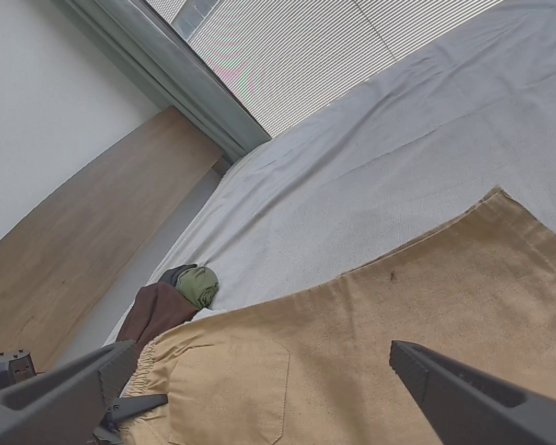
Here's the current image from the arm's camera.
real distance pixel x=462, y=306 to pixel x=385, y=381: 8.4 cm
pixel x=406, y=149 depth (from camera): 41.5 cm
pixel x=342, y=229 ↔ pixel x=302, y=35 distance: 100.4 cm
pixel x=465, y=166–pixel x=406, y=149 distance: 13.1 cm
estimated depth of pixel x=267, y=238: 53.7 cm
